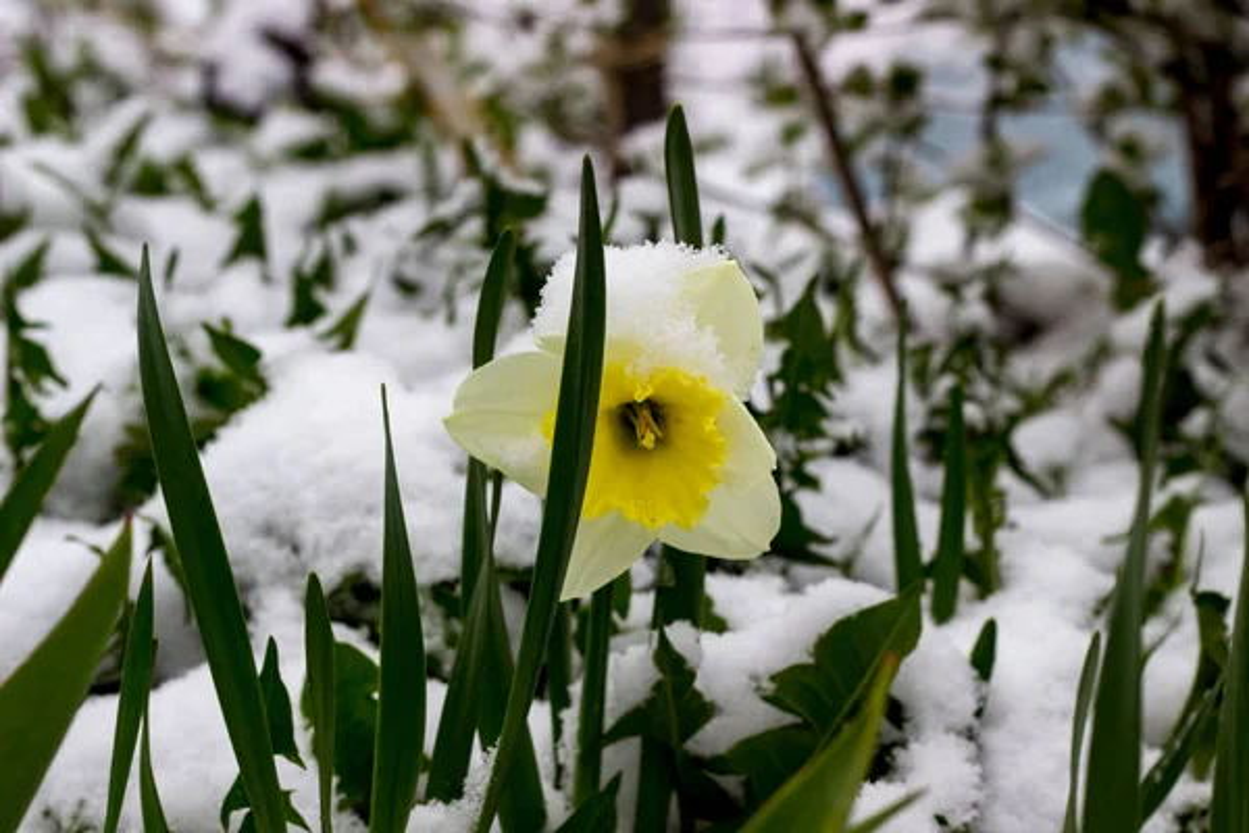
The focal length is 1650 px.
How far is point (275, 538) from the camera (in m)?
0.55
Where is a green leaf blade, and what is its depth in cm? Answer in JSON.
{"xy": [904, 486], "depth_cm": 52.2}
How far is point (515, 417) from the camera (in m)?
0.40
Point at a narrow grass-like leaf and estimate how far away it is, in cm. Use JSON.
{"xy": [685, 234], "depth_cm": 44.5}
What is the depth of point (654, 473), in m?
0.41
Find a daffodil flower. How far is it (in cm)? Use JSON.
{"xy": [642, 415], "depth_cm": 41.7}
